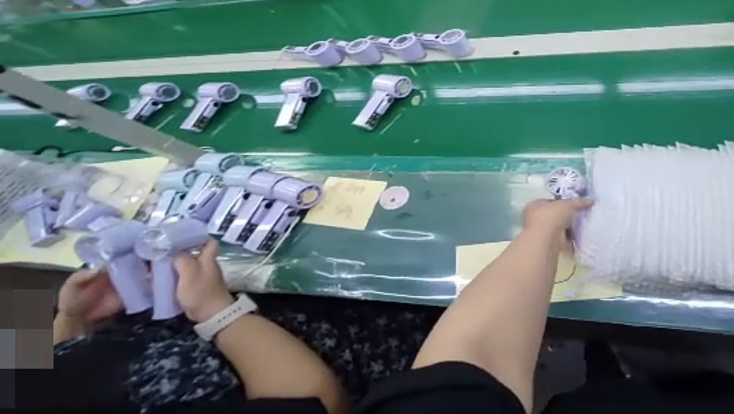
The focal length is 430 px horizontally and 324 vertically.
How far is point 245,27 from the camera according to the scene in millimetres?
1654

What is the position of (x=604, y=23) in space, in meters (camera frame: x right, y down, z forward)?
(0.656, -0.679, 1.010)

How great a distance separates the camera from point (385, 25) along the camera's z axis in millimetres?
1278

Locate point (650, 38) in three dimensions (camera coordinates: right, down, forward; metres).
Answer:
(0.520, -0.403, 0.643)

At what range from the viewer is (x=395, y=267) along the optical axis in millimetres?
730

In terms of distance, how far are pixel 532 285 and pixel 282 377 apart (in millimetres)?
416

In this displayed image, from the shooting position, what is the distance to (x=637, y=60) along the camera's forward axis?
665 mm

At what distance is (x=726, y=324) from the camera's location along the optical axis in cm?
49.3

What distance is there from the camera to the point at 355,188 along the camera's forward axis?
0.816 meters

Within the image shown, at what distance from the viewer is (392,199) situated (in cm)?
77.4

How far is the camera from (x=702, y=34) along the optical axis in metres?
0.597

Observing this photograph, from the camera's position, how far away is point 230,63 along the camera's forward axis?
43.31 inches

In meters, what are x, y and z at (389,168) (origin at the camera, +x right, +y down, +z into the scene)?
(0.038, -0.088, 0.824)
